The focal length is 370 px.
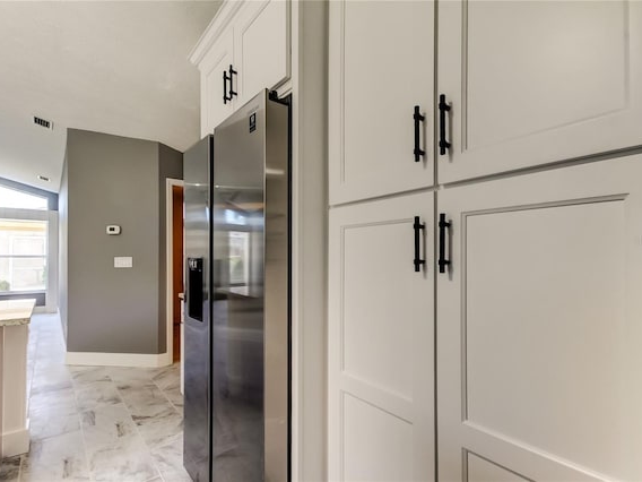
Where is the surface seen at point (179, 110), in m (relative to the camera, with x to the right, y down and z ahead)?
(-1.30, -1.20, 3.38)

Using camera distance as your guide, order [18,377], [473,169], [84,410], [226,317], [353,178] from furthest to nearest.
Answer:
[84,410] > [18,377] > [226,317] > [353,178] > [473,169]

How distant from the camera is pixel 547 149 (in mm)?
723

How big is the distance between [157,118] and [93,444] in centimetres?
276

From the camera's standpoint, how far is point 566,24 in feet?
2.30

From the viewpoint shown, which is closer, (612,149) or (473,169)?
(612,149)

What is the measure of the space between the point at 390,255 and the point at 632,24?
662 millimetres

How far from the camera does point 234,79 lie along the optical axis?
1.65 metres

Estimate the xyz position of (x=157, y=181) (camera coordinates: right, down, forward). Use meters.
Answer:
(-1.83, -0.67, 4.12)

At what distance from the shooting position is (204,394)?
169 centimetres

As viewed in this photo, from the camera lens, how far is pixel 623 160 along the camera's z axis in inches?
24.8

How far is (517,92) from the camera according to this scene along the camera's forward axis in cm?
78

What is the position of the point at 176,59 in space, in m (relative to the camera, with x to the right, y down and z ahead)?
(-1.00, -1.26, 2.56)

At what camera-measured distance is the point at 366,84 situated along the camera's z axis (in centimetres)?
114

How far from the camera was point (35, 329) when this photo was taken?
19.6ft

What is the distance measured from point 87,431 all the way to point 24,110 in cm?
320

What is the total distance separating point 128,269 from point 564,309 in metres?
4.31

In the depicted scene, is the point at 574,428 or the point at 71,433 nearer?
the point at 574,428

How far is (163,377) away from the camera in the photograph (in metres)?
3.68

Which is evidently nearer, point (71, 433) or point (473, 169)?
point (473, 169)

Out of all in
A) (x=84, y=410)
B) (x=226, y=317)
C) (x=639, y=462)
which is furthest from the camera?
(x=84, y=410)

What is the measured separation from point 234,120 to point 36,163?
19.6 ft

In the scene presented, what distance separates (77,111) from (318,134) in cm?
340
